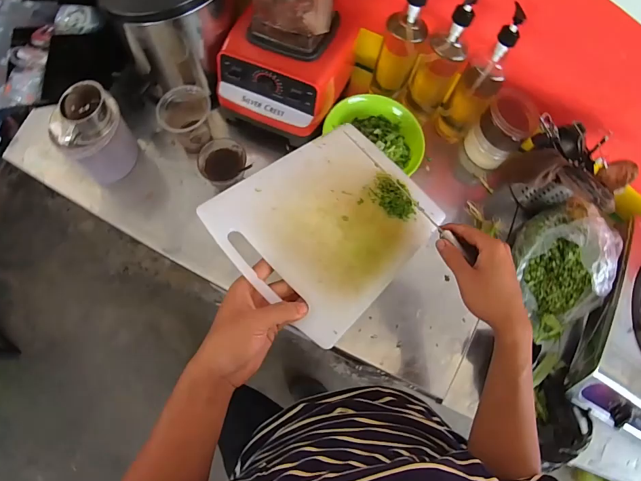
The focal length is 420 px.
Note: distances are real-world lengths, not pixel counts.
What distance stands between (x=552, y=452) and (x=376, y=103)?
2.171ft

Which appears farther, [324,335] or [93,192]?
[93,192]

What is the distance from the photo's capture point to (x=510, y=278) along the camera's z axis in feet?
1.422

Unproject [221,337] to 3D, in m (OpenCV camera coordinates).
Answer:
(-0.095, 0.094, 0.390)

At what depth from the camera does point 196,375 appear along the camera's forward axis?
374mm

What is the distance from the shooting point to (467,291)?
45.4 cm

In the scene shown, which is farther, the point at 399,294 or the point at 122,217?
the point at 399,294

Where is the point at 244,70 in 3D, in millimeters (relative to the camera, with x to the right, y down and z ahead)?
(-115, -267, 607)

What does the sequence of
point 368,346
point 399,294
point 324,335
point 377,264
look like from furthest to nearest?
point 399,294
point 368,346
point 377,264
point 324,335

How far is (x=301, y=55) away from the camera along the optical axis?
586 millimetres

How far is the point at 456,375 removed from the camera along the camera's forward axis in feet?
2.130

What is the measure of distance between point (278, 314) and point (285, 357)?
1023 mm

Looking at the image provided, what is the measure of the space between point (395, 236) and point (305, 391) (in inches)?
41.01

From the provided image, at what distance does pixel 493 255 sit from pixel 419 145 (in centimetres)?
30.4

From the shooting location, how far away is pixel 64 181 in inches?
26.74

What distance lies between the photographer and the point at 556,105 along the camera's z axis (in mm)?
604

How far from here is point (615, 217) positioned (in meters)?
0.703

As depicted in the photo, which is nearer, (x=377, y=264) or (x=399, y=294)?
(x=377, y=264)

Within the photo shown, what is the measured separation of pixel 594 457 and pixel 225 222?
802 millimetres

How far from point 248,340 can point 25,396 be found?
133.4 centimetres

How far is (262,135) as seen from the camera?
2.390ft

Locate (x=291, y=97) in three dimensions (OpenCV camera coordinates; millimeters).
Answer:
(-41, -219, 612)

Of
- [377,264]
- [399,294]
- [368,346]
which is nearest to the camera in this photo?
[377,264]
